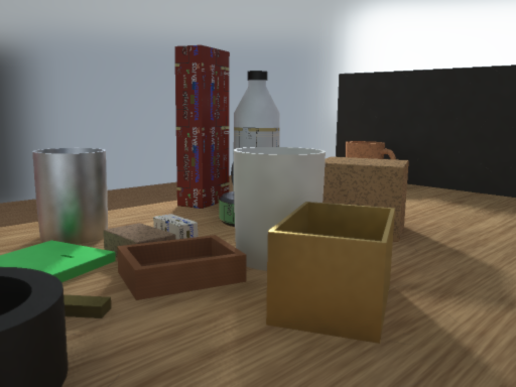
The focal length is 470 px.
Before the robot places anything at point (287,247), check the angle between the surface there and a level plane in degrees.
90
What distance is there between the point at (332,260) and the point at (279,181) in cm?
13
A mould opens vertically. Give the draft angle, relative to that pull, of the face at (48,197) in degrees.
1
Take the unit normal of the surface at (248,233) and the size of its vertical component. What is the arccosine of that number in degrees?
88
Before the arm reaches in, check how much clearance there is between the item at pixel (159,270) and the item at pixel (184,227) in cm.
7
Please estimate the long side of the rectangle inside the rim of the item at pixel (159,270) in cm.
8
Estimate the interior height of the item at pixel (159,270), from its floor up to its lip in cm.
2
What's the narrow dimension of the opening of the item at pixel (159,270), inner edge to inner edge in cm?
6
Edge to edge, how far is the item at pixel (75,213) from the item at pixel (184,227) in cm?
5
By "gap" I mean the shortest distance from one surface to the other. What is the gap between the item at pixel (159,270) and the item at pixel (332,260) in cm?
4
